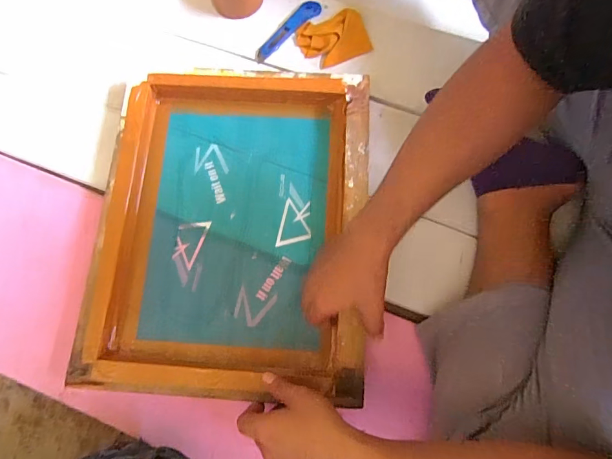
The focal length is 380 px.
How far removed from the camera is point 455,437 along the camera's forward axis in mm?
462

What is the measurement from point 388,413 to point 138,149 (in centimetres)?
50.0

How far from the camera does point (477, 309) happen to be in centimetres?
50.9

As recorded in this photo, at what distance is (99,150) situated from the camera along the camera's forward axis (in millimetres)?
565

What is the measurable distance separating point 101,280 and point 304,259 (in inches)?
11.02

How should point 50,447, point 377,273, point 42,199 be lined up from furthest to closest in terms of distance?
point 42,199
point 50,447
point 377,273

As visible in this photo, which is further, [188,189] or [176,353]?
[188,189]

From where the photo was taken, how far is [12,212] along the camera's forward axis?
1.817ft

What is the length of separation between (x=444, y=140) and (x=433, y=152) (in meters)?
0.01

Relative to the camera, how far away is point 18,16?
624mm

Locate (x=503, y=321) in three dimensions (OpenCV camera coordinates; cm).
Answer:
(24.8, 11.6, 49.4)

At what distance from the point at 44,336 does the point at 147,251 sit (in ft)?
0.60

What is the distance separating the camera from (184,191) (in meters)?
0.56

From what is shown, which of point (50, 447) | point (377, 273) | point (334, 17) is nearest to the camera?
point (377, 273)

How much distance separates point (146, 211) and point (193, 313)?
0.16m

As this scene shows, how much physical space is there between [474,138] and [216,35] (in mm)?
460

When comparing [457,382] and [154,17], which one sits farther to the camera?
[154,17]

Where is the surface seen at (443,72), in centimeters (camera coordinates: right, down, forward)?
(21.9, -25.2, 62.1)

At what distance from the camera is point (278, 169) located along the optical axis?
0.57m

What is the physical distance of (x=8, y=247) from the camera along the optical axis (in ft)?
1.79

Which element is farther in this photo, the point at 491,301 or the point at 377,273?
the point at 491,301

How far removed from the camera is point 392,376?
19.95 inches

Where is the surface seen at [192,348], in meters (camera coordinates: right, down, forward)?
(-0.153, 0.160, 0.504)
